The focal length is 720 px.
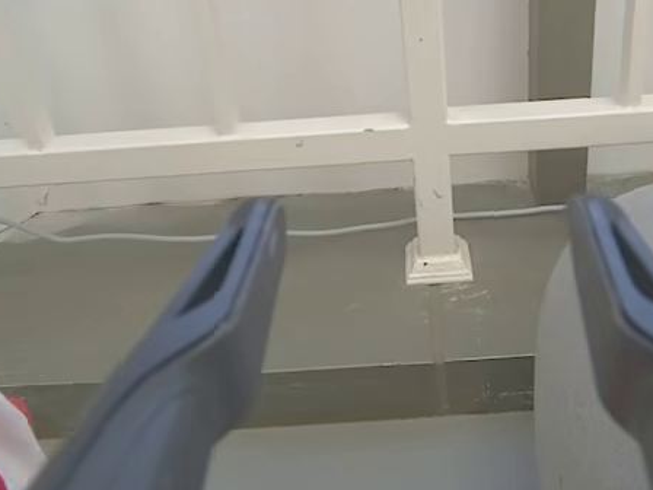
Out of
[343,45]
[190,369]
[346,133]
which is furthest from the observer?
[343,45]

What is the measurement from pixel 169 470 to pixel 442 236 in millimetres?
703

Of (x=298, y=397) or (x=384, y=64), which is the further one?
(x=384, y=64)

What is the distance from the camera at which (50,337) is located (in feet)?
2.610

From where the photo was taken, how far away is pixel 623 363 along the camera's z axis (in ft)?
0.282

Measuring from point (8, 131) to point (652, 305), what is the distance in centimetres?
105.6

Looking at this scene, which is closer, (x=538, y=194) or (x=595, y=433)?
(x=595, y=433)

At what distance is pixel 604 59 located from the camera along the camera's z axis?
832 millimetres

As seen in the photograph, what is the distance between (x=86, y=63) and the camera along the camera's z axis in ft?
3.127

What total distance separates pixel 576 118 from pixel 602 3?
0.725 feet

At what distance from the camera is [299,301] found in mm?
780

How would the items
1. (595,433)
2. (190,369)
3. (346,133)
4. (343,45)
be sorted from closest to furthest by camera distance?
(190,369)
(595,433)
(346,133)
(343,45)

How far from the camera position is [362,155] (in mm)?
708

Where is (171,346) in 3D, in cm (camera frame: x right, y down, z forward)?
(-1.7, 1.1, 8.4)

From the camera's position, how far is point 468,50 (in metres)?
0.909

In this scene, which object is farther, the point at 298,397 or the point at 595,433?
the point at 298,397

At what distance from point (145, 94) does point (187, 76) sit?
0.069 meters

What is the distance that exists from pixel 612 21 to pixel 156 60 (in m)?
0.583

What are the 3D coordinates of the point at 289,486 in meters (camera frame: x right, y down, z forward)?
(-0.032, 0.218, 0.682)

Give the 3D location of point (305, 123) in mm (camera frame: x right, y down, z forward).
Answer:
(-21, -124, 724)

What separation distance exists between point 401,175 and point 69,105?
46.3cm

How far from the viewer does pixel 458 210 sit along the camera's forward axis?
906 mm

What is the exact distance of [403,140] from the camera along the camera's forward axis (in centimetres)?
70.0
